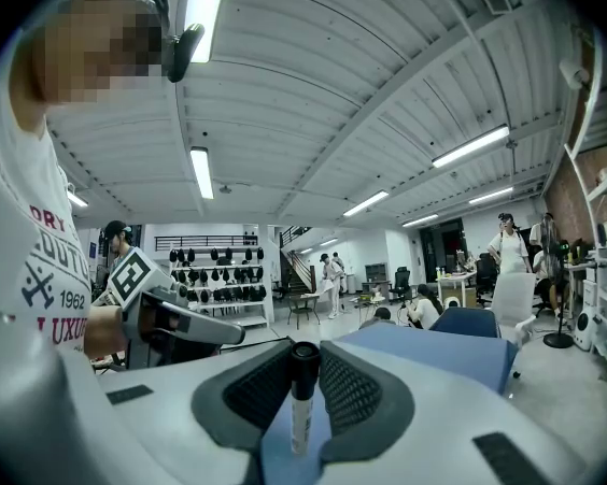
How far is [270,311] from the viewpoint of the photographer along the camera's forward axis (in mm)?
3455

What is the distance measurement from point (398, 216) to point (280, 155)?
4352 millimetres

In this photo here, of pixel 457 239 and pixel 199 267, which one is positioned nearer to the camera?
pixel 199 267

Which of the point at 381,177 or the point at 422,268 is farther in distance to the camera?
the point at 422,268

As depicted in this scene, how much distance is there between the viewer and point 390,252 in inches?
174.57

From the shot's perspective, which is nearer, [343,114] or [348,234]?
[343,114]

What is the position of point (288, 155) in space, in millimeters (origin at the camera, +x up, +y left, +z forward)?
(1298, 219, 2279)

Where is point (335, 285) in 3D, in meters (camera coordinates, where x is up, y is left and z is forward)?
(-1.041, -0.769, 3.778)

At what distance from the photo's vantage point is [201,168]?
1.74m

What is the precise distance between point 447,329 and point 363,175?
9.404 ft

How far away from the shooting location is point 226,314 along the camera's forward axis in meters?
3.58

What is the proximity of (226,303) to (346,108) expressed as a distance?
364.4 cm

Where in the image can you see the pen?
[300, 403]

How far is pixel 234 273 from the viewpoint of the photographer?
3045 millimetres

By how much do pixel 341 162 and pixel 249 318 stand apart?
3.62 m

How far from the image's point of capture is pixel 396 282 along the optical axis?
14.262ft

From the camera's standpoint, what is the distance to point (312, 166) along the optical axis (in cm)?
251.0

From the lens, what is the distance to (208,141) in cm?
176.1
